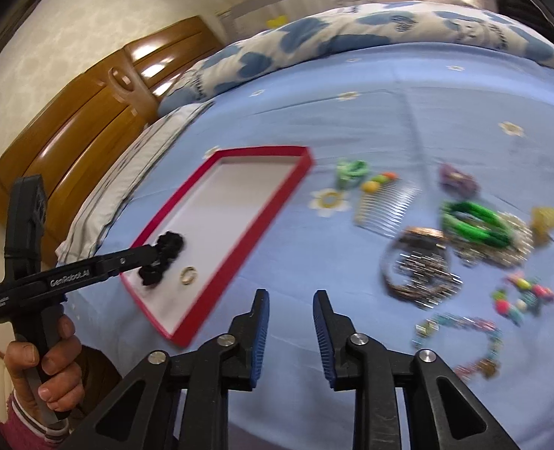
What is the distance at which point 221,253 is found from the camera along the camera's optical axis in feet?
0.89

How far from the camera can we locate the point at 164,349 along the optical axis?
211 millimetres

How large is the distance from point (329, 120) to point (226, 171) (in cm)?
20.7

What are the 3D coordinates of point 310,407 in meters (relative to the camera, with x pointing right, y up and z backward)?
(0.023, -0.132, -0.127)

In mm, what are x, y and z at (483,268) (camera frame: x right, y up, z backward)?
(175, -34, -135)

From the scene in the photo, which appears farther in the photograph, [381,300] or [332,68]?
[332,68]

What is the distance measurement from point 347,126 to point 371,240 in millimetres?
227

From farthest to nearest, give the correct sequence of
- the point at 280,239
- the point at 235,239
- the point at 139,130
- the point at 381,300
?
the point at 139,130, the point at 235,239, the point at 280,239, the point at 381,300

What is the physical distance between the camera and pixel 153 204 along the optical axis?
46.4cm

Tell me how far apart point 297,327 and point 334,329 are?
105mm

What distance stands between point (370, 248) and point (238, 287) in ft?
0.45

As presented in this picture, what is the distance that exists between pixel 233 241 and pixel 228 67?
2.778ft

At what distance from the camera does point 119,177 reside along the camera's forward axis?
578mm

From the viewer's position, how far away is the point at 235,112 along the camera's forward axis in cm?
60.0

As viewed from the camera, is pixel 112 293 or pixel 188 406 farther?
pixel 112 293

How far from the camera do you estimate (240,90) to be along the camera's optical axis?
0.77 metres

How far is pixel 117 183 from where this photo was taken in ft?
1.86

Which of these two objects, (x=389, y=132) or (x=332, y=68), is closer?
(x=389, y=132)

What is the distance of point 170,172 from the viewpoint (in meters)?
0.53

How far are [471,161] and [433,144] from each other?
6.0cm

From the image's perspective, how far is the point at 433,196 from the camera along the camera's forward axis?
0.20 m

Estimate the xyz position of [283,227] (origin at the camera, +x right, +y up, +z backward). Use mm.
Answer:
(7, -3, -259)

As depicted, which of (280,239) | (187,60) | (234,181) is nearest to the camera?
(280,239)
